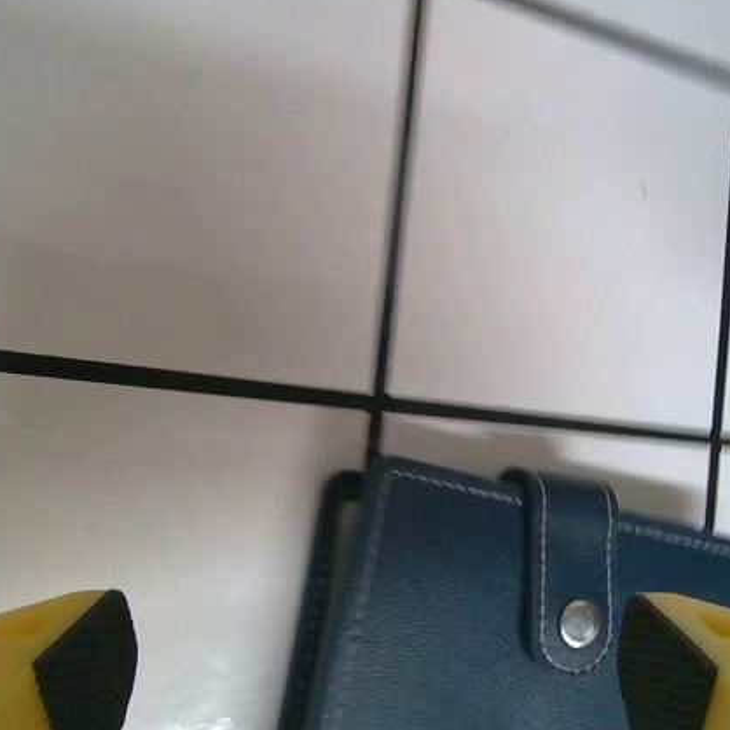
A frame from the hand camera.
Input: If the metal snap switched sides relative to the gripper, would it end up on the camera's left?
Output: yes
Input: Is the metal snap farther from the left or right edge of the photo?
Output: left
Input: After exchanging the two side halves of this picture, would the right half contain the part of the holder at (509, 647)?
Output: no
